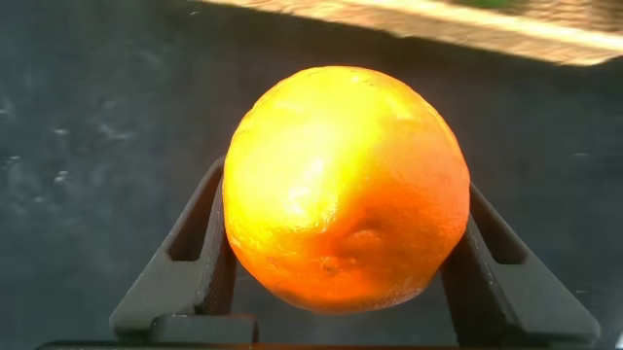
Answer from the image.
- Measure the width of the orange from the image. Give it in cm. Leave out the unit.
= 6.3
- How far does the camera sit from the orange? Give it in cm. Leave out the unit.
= 6.6
